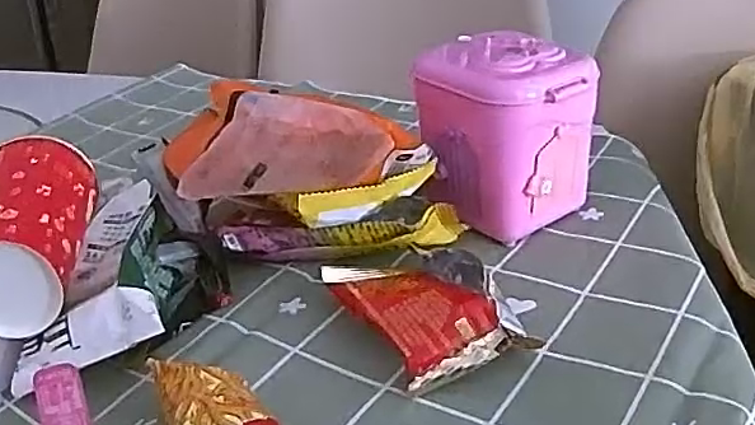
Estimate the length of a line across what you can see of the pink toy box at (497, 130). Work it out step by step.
Actual span ≈ 11.1 cm
Opposite edges: (486, 236), (509, 31)
Span in the image = √((509 - 486)² + (236 - 31)²) = 206 px
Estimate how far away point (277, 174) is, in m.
0.36
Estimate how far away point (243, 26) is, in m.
1.16
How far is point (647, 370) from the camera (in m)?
0.32
